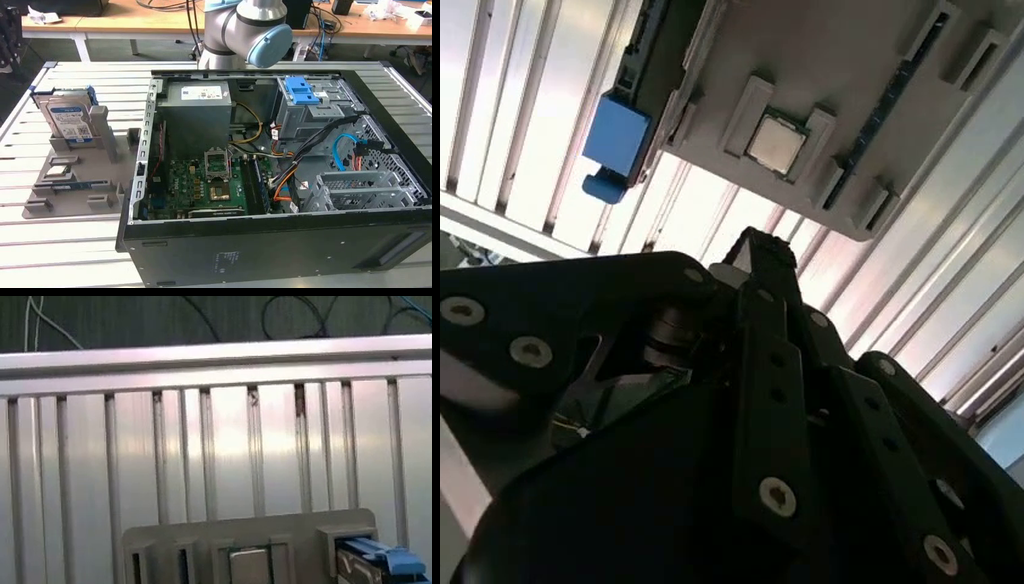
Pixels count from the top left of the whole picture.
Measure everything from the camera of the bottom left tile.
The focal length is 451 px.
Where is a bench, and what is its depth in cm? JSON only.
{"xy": [50, 550], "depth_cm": 37.0}
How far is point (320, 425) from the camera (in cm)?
38.2
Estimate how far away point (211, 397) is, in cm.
37.8
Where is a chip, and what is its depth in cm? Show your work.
Position in the image: (250, 570)
Edges: (229, 571), (269, 568)
Span in the image = sqrt((269 - 229)**2 + (571 - 568)**2) = 40 px
True span ~ 3.2 cm
Depth = focal length * true span / span in the image = 451 * 3.2 / 40 = 36.1 cm
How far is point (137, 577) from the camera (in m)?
0.346
